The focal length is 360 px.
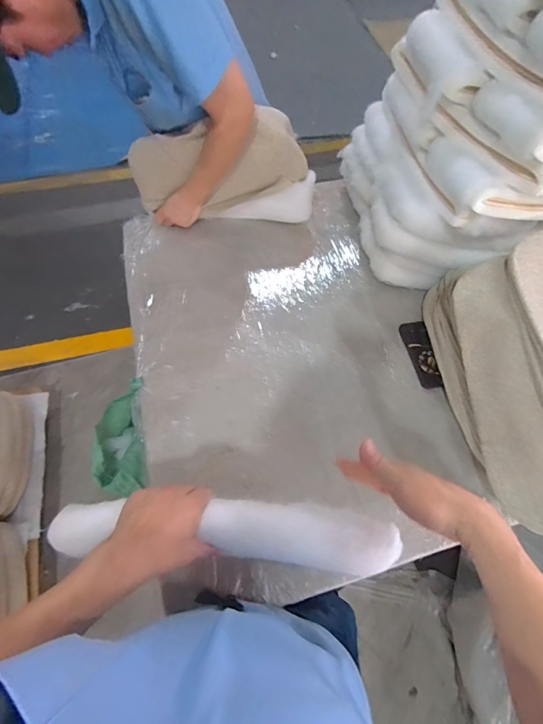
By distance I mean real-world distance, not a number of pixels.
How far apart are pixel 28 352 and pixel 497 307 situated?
75.02 inches

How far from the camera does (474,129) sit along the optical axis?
625mm

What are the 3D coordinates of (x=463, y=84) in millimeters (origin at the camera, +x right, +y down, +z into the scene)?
(326, -474, 608)

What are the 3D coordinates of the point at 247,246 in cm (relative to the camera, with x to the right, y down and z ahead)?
(-6.6, -31.3, 97.3)

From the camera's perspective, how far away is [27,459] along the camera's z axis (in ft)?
4.21

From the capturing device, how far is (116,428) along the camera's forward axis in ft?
2.79

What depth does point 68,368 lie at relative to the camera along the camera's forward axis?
66.13 inches

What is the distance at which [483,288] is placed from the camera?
0.62 meters

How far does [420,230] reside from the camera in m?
0.74

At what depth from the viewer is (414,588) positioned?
1206 mm

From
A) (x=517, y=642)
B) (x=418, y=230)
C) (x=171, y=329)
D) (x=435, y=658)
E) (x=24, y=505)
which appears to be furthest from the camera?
(x=24, y=505)

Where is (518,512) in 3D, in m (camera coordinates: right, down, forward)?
(0.388, 0.236, 0.561)

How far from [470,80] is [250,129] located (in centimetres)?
43.2

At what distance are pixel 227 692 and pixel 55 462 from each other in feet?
4.64

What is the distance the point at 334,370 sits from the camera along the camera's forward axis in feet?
2.57

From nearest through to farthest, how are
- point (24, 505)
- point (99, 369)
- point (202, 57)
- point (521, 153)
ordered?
point (521, 153)
point (202, 57)
point (24, 505)
point (99, 369)

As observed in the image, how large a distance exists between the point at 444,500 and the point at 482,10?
768mm

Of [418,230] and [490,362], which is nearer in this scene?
[490,362]

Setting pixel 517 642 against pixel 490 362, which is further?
pixel 490 362

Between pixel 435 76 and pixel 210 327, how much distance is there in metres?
0.64

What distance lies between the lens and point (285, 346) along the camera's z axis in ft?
2.67

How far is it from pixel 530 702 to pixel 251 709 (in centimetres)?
24.1

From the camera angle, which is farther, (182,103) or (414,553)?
(182,103)
